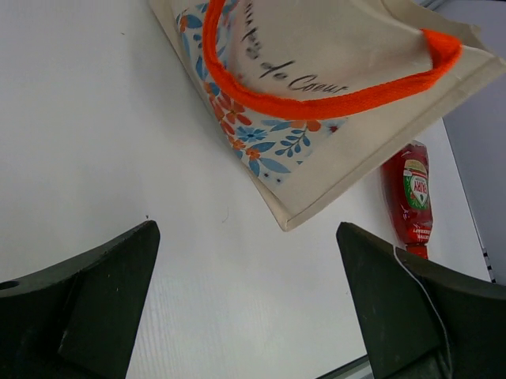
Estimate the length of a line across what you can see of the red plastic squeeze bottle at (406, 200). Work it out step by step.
Real size ~ 6.9 cm
Opposite edges: (387, 201), (429, 199)
Size in pixels = sqrt((429 - 387)**2 + (201 - 199)**2) = 42 px
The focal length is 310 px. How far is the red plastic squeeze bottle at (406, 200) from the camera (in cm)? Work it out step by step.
Depth = focal length * real size / size in pixels = 310 * 6.9 / 42 = 50.9 cm
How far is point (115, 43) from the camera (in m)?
0.344
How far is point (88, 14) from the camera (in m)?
0.335
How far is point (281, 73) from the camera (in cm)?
22.4
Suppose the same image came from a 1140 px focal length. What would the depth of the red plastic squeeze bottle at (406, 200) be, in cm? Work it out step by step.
Depth = focal length * real size / size in pixels = 1140 * 6.9 / 42 = 187.3 cm
